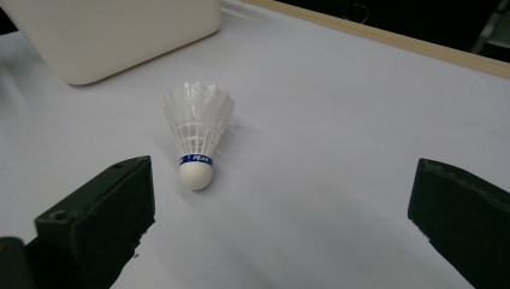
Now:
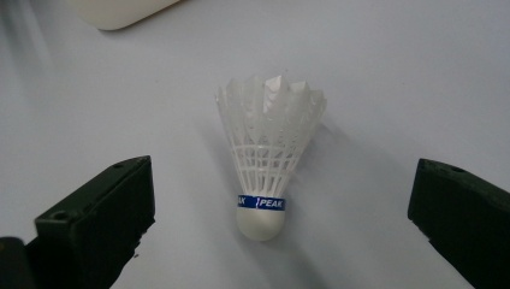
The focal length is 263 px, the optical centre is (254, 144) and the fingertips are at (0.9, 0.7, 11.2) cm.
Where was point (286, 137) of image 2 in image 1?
[207, 117]
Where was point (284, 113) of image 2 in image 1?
[204, 102]
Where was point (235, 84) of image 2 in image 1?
[173, 90]
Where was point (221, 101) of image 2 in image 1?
[166, 104]
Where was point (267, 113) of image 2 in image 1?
[193, 102]
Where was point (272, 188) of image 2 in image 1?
[201, 150]
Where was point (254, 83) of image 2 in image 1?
[184, 87]
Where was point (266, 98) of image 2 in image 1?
[192, 93]
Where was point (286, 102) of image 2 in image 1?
[205, 96]
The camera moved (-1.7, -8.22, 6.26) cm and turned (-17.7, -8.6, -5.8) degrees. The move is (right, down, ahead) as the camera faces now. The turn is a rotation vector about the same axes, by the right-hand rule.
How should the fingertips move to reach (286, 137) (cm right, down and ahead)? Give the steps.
Same point in image 1: (207, 117)
Lens distortion: small
Without the rotation = (207, 117) rotated by (17.7, 8.6, 5.8) degrees = (252, 27)
Parallax in y = 27 - 137 = -110 px
Pixels from centre = 27 - 144 = -117 px
Depth = (focal length * move down - pixels from centre * move ahead) / parallax = (263 * (-8.22) - (-117) * 6.26) / (-110) = (-2161.86 - (-732.42)) / (-110) = -1429.44 / (-110) = 13.0 cm
Right of the camera = (x - centre x) * depth / focal length = (286 - 254) * 13.0 / 263 = 1.6 cm
Down from the camera = (y - centre y) * depth / focal length = (137 - 144) * 13.0 / 263 = -0.3 cm
Offset = (right, down, depth) - fingertips = (1.6, -0.3, 13.0) - (0.9, 0.7, 11.2) = (0.7, -1.0, 1.8) cm
Between the fingers? no
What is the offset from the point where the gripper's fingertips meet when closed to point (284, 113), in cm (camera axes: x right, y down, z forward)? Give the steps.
Same point in image 1: (204, 102)
Lens distortion: small
Without the rotation = (204, 102) rotated by (17.7, 8.6, 5.8) degrees = (250, 9)
Parallax in y = 9 - 113 = -104 px
Pixels from centre = 9 - 144 = -135 px
Depth = (focal length * move down - pixels from centre * move ahead) / parallax = (263 * (-8.22) - (-135) * 6.26) / (-104) = (-2161.86 - (-845.1)) / (-104) = -1316.76 / (-104) = 12.7 cm
Right of the camera = (x - centre x) * depth / focal length = (284 - 254) * 12.7 / 263 = 1.4 cm
Down from the camera = (y - centre y) * depth / focal length = (113 - 144) * 12.7 / 263 = -1.5 cm
Offset = (right, down, depth) - fingertips = (1.4, -1.5, 12.7) - (0.9, 0.7, 11.2) = (0.5, -2.2, 1.5) cm
Between the fingers? no
